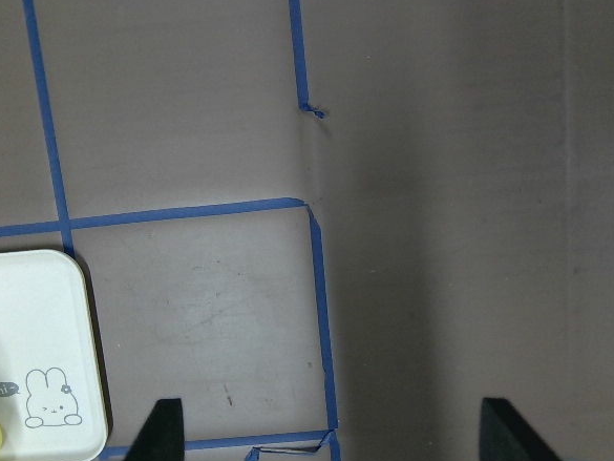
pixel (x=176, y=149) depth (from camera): 45.5 cm
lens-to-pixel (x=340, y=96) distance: 44.7 cm
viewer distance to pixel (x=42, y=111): 45.0 cm
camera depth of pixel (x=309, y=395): 49.0 cm
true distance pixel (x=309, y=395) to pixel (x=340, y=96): 29.4 cm
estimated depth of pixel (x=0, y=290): 47.3 cm
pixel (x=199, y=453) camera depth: 50.0 cm
